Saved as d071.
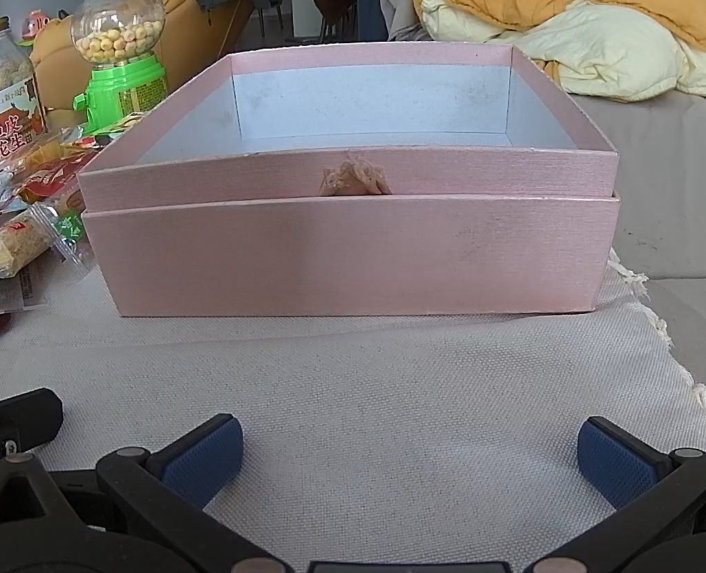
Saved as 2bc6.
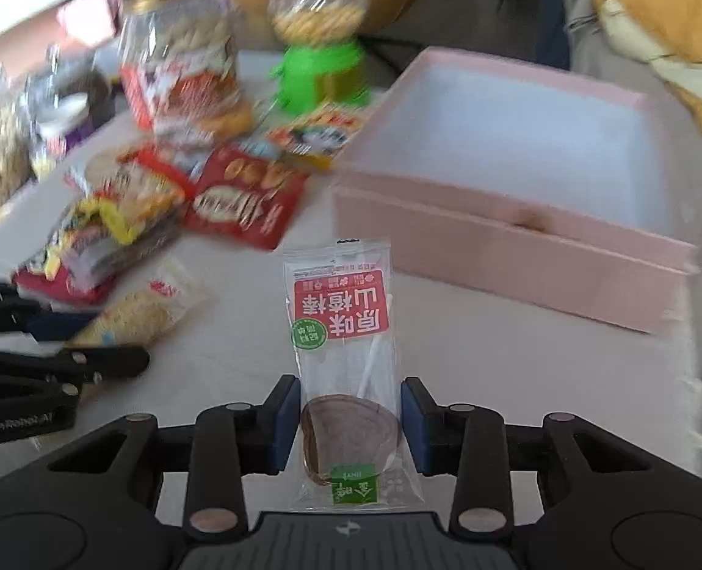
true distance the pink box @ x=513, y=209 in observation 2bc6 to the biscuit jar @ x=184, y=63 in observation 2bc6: 31.9 cm
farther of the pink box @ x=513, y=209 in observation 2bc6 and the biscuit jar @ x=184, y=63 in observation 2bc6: the biscuit jar
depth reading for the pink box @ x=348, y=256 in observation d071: 17.9 cm
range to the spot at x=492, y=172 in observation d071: 14.9 cm
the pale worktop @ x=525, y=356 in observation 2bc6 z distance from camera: 22.4 cm
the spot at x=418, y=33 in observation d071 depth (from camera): 115.0 cm
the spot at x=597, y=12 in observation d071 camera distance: 65.7 cm
